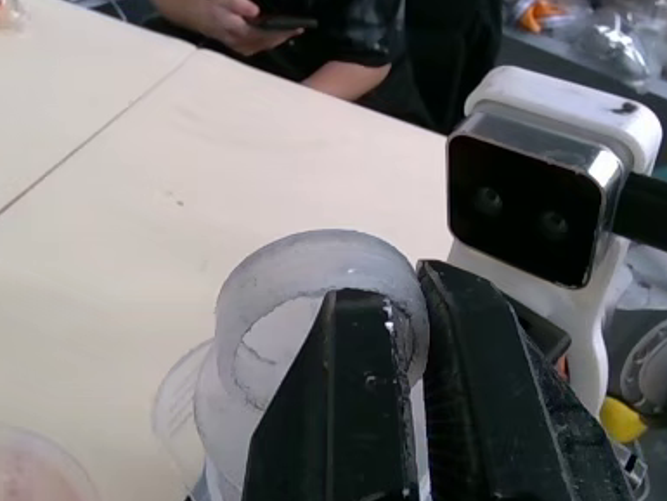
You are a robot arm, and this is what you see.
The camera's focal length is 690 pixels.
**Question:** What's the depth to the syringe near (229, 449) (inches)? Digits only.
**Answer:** 4.5

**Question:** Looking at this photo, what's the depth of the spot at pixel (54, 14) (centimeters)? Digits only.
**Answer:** 65.4

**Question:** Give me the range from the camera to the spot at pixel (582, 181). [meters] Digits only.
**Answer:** 0.149

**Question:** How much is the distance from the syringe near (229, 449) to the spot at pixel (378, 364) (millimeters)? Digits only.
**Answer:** 51

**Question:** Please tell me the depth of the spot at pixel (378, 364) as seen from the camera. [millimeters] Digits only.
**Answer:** 72

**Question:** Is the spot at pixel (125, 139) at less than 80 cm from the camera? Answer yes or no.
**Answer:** yes

